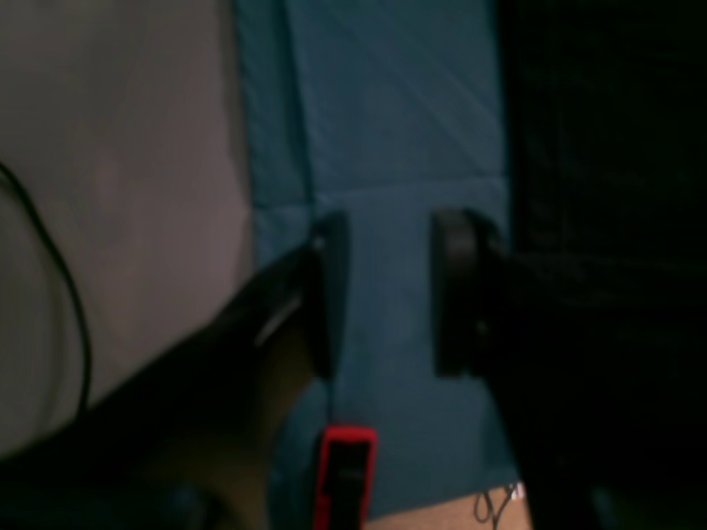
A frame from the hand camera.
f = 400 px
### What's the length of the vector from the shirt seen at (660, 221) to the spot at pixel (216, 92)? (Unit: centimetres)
It comes to 26.5 cm.

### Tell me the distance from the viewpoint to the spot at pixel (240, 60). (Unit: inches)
Depth: 8.5 in.

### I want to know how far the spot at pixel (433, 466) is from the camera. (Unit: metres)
It's 0.219 m away.

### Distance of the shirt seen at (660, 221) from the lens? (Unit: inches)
Close to 8.8 in.

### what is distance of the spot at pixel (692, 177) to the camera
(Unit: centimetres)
Around 22.5 cm.

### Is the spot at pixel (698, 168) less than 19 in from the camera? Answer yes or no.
Yes.

